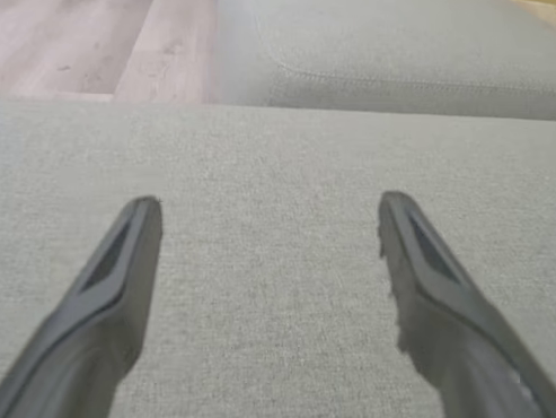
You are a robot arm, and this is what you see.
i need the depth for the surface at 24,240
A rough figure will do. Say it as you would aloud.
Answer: Twenty-eight centimetres.
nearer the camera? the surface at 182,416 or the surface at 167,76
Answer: The surface at 182,416.
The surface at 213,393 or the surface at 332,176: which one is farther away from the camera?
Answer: The surface at 332,176.
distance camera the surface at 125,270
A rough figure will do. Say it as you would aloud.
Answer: Eight centimetres.
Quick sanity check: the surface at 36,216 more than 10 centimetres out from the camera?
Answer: Yes.
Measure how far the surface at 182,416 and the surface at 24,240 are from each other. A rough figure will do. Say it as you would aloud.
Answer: Thirteen centimetres.
